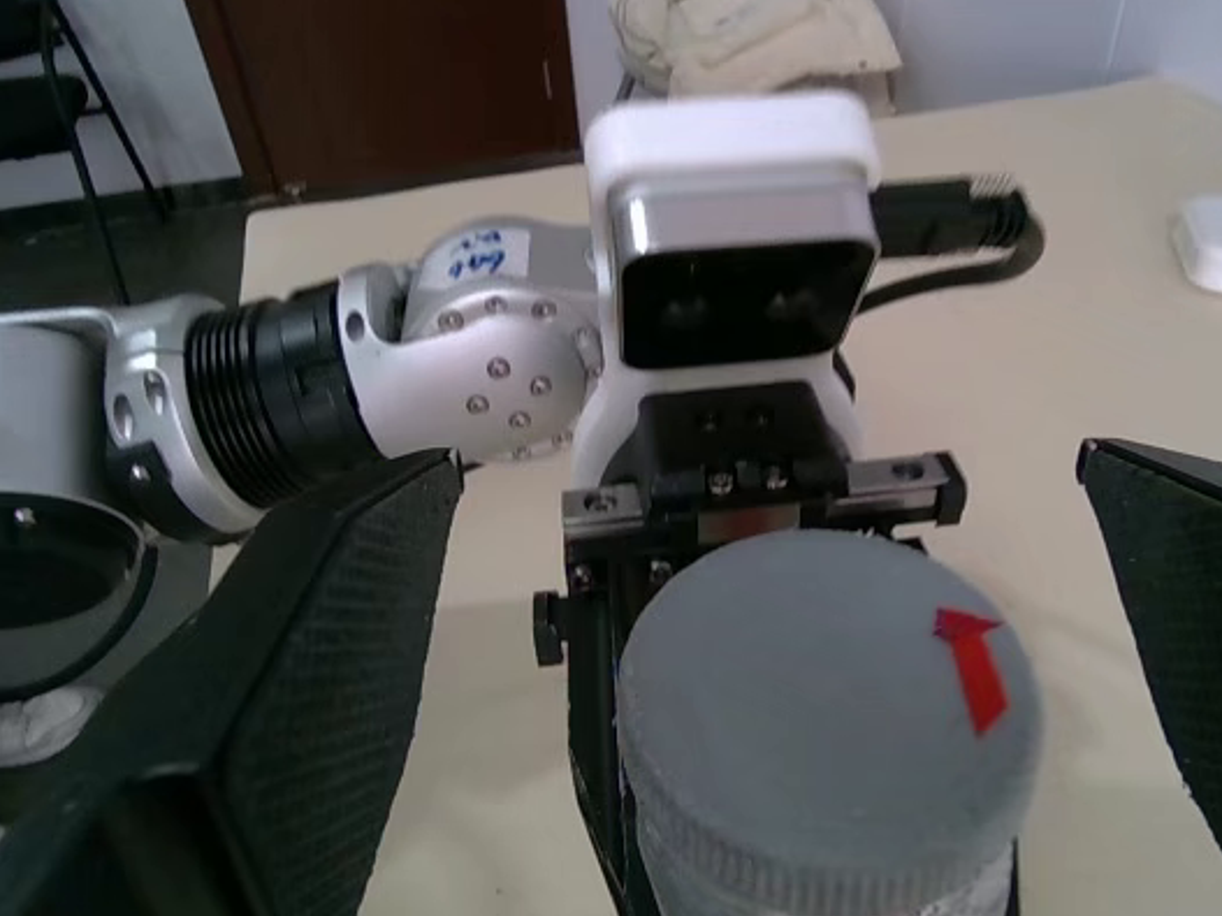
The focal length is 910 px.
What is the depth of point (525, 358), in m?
0.213
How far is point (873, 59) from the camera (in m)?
1.147
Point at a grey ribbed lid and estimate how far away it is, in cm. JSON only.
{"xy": [808, 757], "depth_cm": 8.4}
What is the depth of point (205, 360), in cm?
22.1
